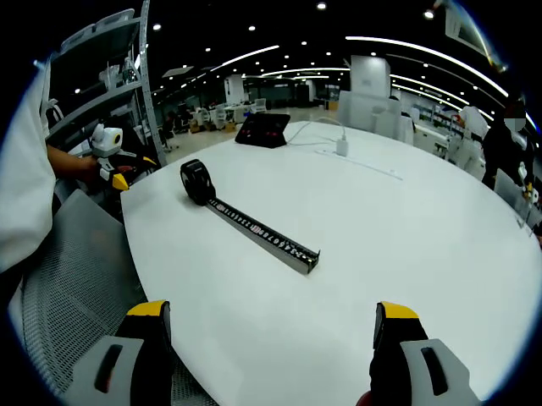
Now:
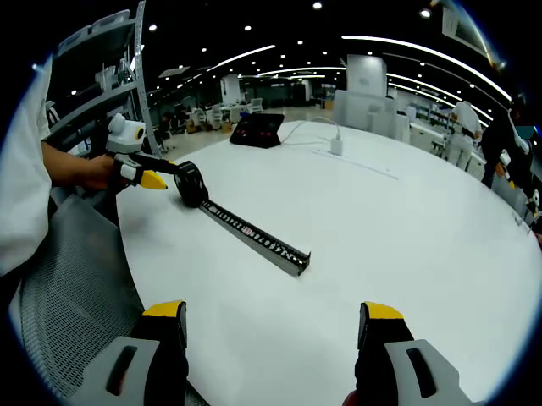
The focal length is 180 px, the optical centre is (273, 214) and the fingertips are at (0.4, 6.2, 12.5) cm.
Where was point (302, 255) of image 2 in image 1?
[311, 253]
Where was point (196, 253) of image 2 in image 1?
[204, 250]
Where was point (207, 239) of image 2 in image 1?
[213, 237]
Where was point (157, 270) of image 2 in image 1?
[160, 267]
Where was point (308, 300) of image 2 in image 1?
[318, 299]
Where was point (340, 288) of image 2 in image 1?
[348, 287]
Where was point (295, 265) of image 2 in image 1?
[305, 263]
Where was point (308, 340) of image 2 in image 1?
[318, 339]
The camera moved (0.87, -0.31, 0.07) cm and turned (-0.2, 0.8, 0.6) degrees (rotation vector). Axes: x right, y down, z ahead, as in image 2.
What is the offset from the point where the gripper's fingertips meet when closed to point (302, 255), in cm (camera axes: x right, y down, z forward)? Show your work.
In image 1: (311, 253)
Lens distortion: small
Corrected for the turn = (311, 253) rotated by (0.2, -0.8, -0.6) degrees = (309, 252)
Disparity in x = 309 - 302 = 7 px, too small to triangulate
Estimated depth: about 21.9 cm
Right of the camera = (x - centre x) * depth / focal length = (302 - 273) * 21.9 / 180 = 3.5 cm
Down from the camera = (y - centre y) * depth / focal length = (255 - 214) * 21.9 / 180 = 5.0 cm
Offset = (right, down, depth) - fingertips = (3.5, 5.0, 21.9) - (0.4, 6.2, 12.5) = (3.1, -1.2, 9.4) cm
Between the fingers? no
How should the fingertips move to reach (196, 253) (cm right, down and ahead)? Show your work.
In image 1: (204, 250)
Lens distortion: small
Corrected for the turn = (204, 250) rotated by (0.2, -0.8, -0.6) degrees = (202, 250)
Disparity in x = 202 - 196 = 6 px, too small to triangulate
Estimated depth: about 23.9 cm
Right of the camera: about -11.1 cm
Down from the camera: about 5.6 cm
Offset = (right, down, depth) - fingertips = (-11.1, 5.6, 23.9) - (0.4, 6.2, 12.5) = (-11.5, -0.6, 11.4) cm
Between the fingers? no
